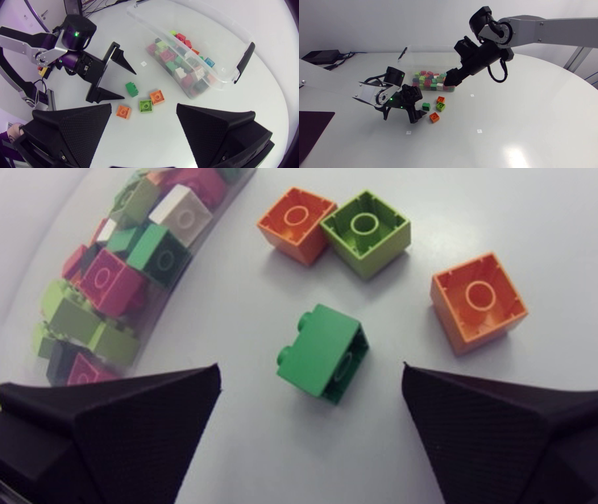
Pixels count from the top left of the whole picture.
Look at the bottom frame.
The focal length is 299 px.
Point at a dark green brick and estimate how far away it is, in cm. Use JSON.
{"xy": [323, 350], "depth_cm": 10.5}
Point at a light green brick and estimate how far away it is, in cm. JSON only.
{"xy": [365, 232], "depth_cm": 14.6}
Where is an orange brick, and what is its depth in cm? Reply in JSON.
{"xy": [296, 221], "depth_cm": 15.8}
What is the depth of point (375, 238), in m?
0.139
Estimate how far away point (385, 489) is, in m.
0.103
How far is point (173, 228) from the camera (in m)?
0.167
